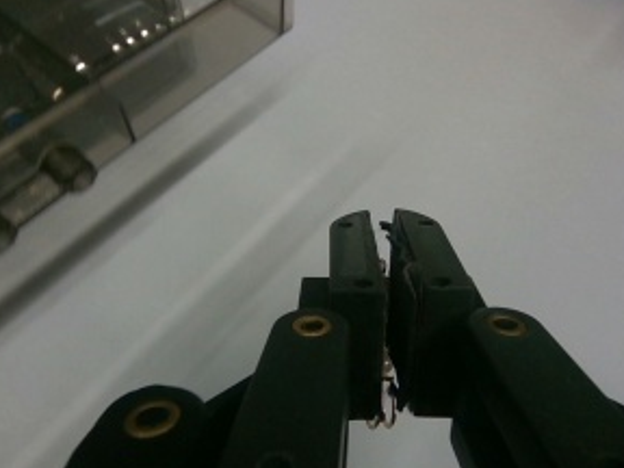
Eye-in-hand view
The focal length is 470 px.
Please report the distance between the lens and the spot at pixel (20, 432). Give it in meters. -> 0.176 meters
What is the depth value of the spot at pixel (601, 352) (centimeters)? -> 19.4 centimeters
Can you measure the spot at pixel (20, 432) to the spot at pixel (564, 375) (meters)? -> 0.189 meters
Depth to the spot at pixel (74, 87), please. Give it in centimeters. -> 12.5 centimeters
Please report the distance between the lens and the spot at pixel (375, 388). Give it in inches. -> 3.2 inches
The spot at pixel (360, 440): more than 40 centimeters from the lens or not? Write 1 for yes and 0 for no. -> 0
